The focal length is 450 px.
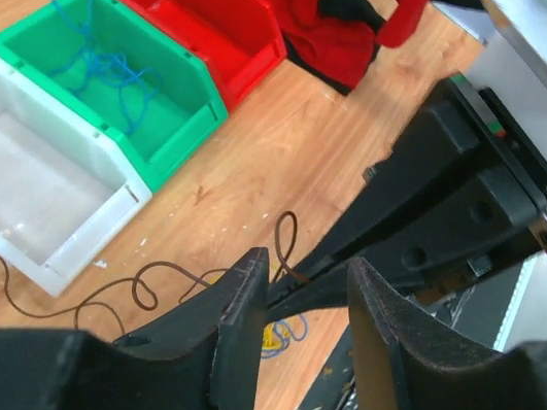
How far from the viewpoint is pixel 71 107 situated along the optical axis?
387mm

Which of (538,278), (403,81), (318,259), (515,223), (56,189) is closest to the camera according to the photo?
(515,223)

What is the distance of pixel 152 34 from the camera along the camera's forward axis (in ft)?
1.441

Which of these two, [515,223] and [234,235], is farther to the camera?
[234,235]

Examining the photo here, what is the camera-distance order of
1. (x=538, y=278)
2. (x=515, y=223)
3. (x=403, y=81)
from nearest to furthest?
(x=515, y=223) < (x=538, y=278) < (x=403, y=81)

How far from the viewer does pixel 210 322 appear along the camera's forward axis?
0.280 ft

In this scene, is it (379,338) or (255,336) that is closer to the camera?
(379,338)

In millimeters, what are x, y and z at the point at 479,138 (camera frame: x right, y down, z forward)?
(71, -23, 148)

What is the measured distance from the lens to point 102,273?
0.418m

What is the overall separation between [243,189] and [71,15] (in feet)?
0.772

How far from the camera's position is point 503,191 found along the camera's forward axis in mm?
140

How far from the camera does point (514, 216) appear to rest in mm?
137

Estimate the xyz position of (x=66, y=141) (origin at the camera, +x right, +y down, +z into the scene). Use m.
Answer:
(-0.188, -0.058, 0.420)

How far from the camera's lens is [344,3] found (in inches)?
21.49

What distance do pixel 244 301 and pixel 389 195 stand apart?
0.093m

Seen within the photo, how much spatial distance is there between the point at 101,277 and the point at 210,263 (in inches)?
3.90

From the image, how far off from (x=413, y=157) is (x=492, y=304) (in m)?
0.424

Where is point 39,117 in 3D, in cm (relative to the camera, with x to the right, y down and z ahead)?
(-20.8, -7.8, 41.3)

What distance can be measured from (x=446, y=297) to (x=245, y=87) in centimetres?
35.6

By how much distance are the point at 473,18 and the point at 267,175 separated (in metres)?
0.501

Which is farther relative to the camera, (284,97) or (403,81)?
(403,81)

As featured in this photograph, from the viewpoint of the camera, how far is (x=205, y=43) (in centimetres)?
54.7

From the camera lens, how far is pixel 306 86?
0.565 m
